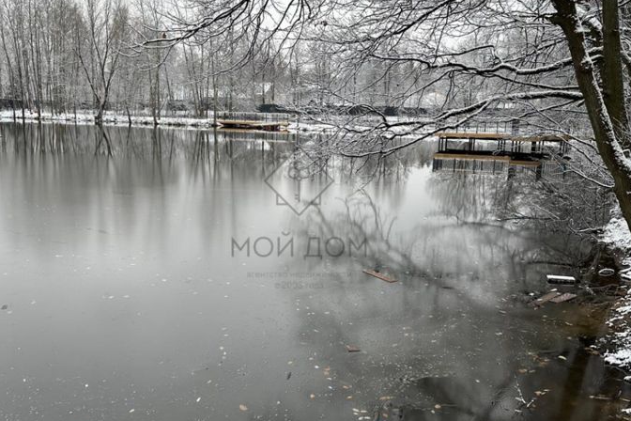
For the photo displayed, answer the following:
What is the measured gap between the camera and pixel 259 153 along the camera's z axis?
28.2 m

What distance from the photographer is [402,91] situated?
8.16m

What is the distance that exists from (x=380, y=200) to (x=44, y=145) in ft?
64.0

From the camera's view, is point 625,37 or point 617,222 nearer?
point 625,37

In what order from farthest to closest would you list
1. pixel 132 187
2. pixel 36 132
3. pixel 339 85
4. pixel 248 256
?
pixel 36 132 → pixel 132 187 → pixel 248 256 → pixel 339 85

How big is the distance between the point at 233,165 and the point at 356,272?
14.1 meters

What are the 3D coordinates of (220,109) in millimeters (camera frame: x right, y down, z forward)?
(-11517, -12155, 63779)

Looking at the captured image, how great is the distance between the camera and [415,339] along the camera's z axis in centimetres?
637

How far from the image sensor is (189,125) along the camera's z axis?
4990 centimetres

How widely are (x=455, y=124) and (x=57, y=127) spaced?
41202 mm

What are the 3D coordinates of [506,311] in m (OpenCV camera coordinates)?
(2.65, 1.40, 7.42)

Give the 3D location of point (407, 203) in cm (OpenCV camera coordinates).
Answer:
(269, -20, 1573)

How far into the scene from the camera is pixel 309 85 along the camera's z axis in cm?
818

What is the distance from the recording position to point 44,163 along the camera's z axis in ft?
66.0

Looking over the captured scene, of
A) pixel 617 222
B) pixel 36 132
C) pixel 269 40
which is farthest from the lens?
pixel 36 132

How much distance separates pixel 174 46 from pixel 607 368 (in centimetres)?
549

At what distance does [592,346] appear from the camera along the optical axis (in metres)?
6.34

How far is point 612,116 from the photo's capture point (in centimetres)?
665

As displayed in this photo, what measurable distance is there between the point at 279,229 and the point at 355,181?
7.54 m

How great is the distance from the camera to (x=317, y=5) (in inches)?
221

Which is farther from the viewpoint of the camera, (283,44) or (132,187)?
(132,187)

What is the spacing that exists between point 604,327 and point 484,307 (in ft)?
4.86

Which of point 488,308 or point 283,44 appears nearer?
point 283,44
